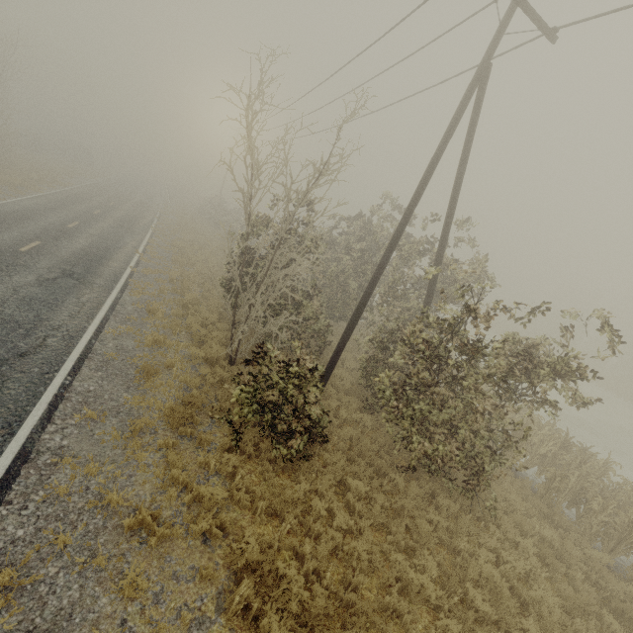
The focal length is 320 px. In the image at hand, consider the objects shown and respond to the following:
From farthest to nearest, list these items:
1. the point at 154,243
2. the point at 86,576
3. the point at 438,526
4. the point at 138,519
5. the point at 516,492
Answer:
the point at 154,243, the point at 516,492, the point at 438,526, the point at 138,519, the point at 86,576

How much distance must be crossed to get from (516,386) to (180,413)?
8.13 m

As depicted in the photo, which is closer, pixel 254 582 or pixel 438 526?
pixel 254 582

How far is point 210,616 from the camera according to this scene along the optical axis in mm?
4516

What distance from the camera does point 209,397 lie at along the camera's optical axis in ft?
29.5

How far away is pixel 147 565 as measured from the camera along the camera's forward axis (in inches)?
189

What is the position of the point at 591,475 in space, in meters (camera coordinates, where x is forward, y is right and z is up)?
(10.70, 9.32, -5.37)

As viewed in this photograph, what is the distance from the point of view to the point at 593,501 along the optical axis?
9.23m

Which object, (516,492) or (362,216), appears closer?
(516,492)

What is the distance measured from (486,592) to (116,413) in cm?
857

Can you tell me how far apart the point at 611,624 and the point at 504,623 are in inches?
124

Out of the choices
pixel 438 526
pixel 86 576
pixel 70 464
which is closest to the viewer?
pixel 86 576

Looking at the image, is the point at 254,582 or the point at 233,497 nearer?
the point at 254,582

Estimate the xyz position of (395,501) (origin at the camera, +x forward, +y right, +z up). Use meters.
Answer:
(7.37, 1.83, -4.32)

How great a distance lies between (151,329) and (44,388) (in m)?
4.29

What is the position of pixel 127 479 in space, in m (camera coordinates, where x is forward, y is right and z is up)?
(5.90, -3.53, -3.03)

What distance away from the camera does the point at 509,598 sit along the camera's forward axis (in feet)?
20.4

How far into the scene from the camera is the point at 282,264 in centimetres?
1052

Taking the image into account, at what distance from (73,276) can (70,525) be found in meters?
10.4

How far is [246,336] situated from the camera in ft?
43.5

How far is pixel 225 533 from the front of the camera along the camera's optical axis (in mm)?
5633

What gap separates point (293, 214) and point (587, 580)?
11997mm

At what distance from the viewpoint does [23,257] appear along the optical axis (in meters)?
12.1
